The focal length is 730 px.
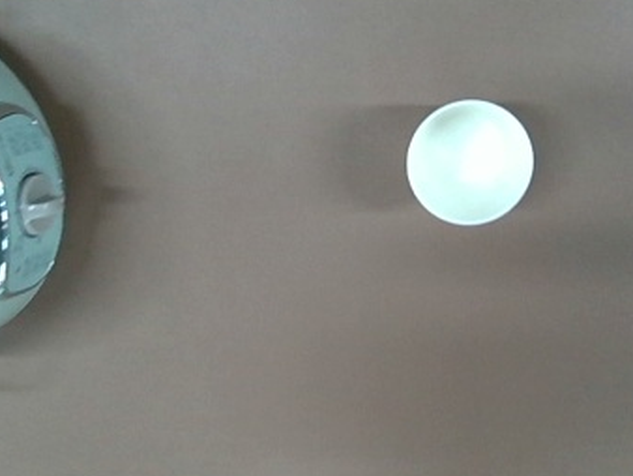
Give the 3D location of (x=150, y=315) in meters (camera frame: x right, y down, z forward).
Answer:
(-0.129, 0.061, 0.575)

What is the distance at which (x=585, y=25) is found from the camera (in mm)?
493

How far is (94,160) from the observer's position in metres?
0.546

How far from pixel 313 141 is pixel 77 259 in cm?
20.4

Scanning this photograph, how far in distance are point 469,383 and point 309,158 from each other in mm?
217

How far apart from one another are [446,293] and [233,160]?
0.189 m

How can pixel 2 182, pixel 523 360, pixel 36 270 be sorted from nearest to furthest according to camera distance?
pixel 2 182 → pixel 36 270 → pixel 523 360

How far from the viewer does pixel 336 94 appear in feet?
1.704

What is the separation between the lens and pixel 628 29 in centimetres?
49.1

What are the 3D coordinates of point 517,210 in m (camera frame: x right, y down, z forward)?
(0.149, -0.020, 0.530)

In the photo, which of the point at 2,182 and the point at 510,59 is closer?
the point at 2,182

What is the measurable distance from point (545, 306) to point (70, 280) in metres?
0.367

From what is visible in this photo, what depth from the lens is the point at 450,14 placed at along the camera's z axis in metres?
0.499

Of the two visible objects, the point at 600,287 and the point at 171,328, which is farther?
the point at 171,328

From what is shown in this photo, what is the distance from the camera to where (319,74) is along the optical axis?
0.517 meters

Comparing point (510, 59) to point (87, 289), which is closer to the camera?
point (510, 59)

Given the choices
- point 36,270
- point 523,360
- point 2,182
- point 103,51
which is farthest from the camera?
point 523,360

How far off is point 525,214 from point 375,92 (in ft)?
0.466

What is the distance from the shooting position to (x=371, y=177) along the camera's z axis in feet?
1.747

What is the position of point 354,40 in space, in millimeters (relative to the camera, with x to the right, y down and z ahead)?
(27, -138, 509)

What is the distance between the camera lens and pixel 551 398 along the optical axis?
1.855 ft

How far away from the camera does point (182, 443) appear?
602 mm

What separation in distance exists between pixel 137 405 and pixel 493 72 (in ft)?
1.248
